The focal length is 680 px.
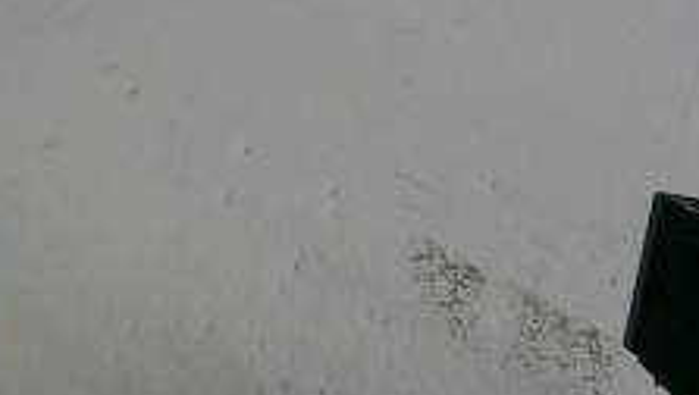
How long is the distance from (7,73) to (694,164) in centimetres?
21.0

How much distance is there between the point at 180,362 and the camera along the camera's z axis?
0.15 meters

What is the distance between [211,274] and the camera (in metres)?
0.16

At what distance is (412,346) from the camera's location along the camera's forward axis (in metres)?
0.16

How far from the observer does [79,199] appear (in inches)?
6.78

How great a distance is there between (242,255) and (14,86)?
9.5 cm

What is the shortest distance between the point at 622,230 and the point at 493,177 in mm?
35

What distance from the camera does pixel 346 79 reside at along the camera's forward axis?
223 mm

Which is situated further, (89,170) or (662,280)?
(89,170)

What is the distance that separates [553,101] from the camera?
23.0cm

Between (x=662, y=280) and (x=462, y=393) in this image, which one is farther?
(x=462, y=393)

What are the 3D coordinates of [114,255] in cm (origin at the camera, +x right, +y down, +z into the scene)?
(-5.8, 1.4, 16.3)

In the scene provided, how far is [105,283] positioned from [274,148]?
0.06 m

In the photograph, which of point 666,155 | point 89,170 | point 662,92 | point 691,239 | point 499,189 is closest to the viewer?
point 691,239

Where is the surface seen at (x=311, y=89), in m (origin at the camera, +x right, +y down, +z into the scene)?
(-0.013, -0.034, 0.218)

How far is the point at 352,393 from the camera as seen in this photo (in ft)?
0.49

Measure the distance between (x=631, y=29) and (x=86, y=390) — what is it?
225mm

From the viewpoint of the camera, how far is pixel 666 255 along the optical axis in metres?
0.09

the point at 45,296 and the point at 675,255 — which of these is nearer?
the point at 675,255

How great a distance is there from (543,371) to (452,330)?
0.069ft

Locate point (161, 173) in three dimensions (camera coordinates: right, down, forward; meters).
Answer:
(-0.052, -0.007, 0.183)

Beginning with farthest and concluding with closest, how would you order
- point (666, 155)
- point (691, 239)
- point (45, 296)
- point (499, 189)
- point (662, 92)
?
point (662, 92) > point (666, 155) > point (499, 189) > point (45, 296) > point (691, 239)

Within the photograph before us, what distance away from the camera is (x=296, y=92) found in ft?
0.71
